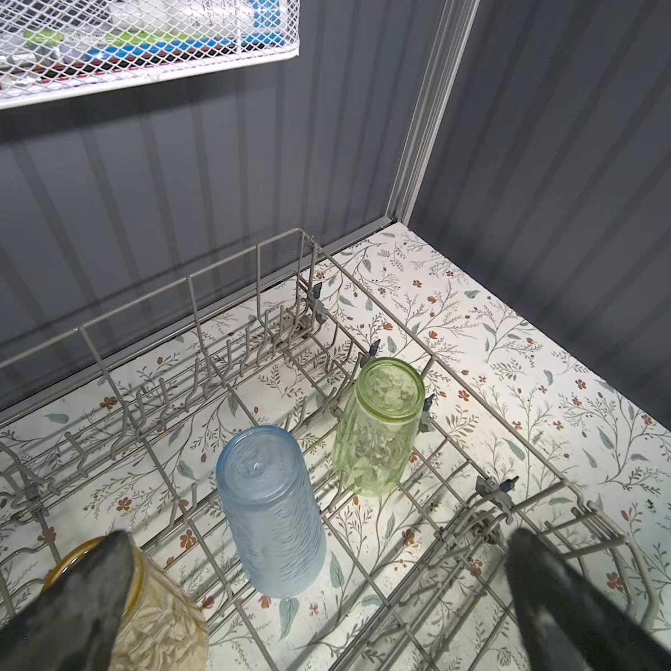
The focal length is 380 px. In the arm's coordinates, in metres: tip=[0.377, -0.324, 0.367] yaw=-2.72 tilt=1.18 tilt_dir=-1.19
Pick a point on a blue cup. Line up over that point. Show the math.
Blue cup: pixel (264, 483)
Spot straight below the gripper: (283, 643)
Offset right in the picture ≈ -0.022 m
Offset up in the picture ≈ 0.077 m
Picture right, in the arm's axes = (cos(yaw), sin(yaw)) = (cos(-2.72), sin(-2.72)) = (-0.912, -0.409)
Picture up, in the arm's axes = (-sin(yaw), cos(yaw)) = (0.409, -0.912)
Move = offset right × picture right + offset up × picture up = -0.022 × (-0.912, -0.409) + 0.077 × (0.409, -0.912) = (0.052, -0.061) m
New position = tip + move = (0.377, -0.324) + (0.052, -0.061) = (0.429, -0.385) m
Distance to move = √(0.052² + (-0.061)²) = 0.080 m
Already lined up (within 0.02 m)? 0.080 ≥ 0.02, so no
